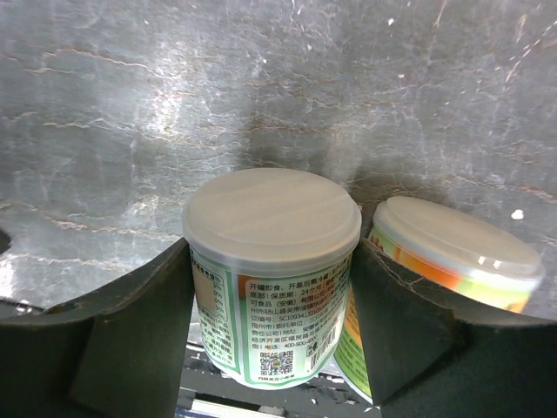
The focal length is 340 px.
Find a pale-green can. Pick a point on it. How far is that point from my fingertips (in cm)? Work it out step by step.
Where the fingertips would meet: at (274, 248), depth ≈ 14.9 cm
Pale-green can: at (272, 261), depth ≈ 10.3 cm
Ahead = object depth − fingertip depth = 10.3 − 14.9 = -4.6 cm
Right of the fingertips ≈ 0.0 cm
Down from the fingertips ≈ -0.1 cm
Straight-line distance = √(ahead² + right² + down²) = √((-4.6)² + 0.0² + (-0.1)²) = 4.6 cm
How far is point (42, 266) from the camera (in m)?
0.202
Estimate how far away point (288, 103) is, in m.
0.174
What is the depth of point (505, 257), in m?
0.134
